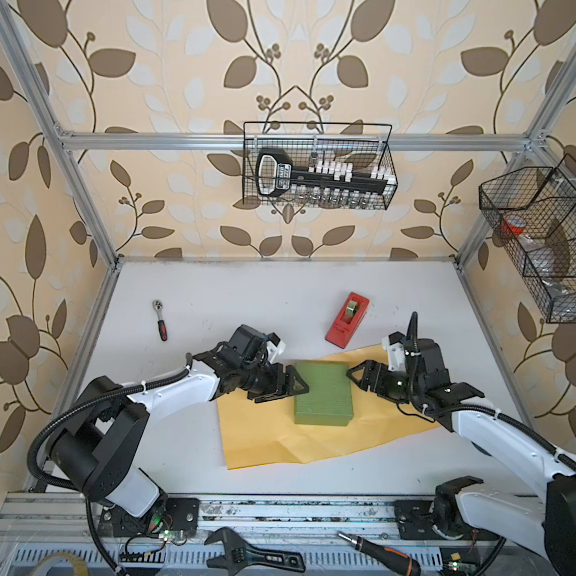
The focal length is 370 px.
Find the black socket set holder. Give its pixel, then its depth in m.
(276, 173), 0.853 m
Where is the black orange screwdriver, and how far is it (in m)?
(388, 557), 0.693 m
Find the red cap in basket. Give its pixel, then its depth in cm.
(512, 224), 89.7 cm
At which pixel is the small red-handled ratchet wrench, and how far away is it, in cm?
(157, 305), 109.1 cm
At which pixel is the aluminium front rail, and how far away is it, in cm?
(310, 527), 74.4 cm
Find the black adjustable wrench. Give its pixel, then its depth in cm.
(235, 554), 70.7 cm
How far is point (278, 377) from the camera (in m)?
0.76
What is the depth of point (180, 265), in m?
1.22
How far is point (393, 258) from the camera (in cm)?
125.7
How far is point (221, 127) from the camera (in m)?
0.92
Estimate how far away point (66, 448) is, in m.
0.46
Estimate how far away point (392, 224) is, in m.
1.15
